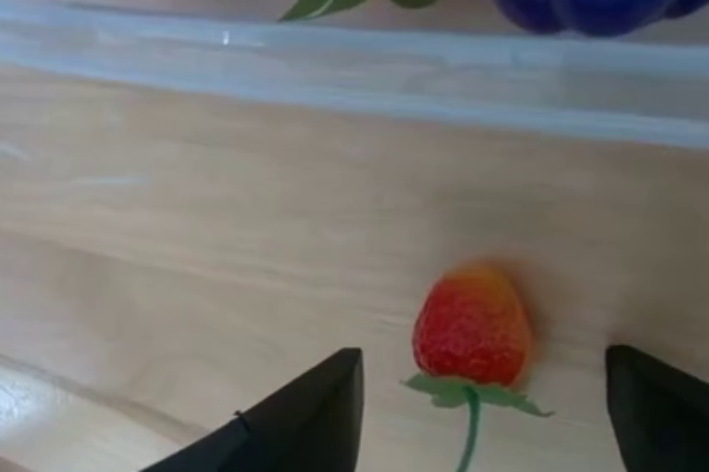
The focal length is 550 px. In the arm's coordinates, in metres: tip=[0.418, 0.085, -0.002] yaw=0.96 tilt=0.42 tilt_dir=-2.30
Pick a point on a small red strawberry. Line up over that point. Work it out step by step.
Small red strawberry: pixel (470, 327)
Spot straight below the gripper: (483, 370)
Gap right in the picture ≈ -0.001 m
Gap up in the picture ≈ 0.012 m
Picture right, in the arm's axes = (cos(yaw), sin(yaw)) = (cos(0.96), sin(0.96)) = (0.574, 0.819)
Picture up, in the arm's axes = (-sin(yaw), cos(yaw)) = (-0.819, 0.574)
Move = gap right × picture right + gap up × picture up = -0.001 × (0.574, 0.819) + 0.012 × (-0.819, 0.574) = (-0.010, 0.006) m
Target = tip + move = (0.418, 0.085) + (-0.010, 0.006) = (0.408, 0.091) m
Distance to move = √((-0.010)² + 0.006²) = 0.012 m
Lined up before the move (within 0.02 m)? 0.012 < 0.02, so yes
